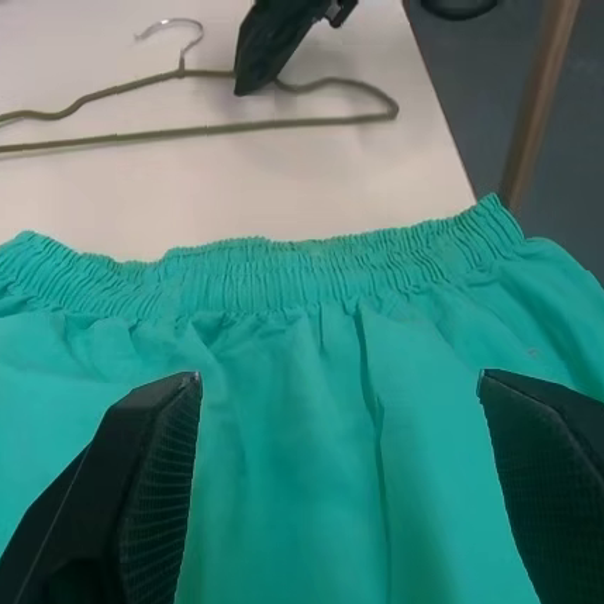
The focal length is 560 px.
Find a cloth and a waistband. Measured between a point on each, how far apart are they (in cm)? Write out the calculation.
Cloth: pixel (348, 549), depth ≈ 15.7 cm
Waistband: pixel (248, 275), depth ≈ 23.1 cm
Offset in the image plane ≈ 9.3 cm
Depth offset = 23.1 - 15.7 = 7.4 cm
Total distance = √(offset in the image plane² + depth offset²) = √(9.3² + 7.4²) = 11.9 cm
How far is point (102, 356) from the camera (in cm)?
20.6
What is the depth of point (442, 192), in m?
0.28
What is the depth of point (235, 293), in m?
0.22
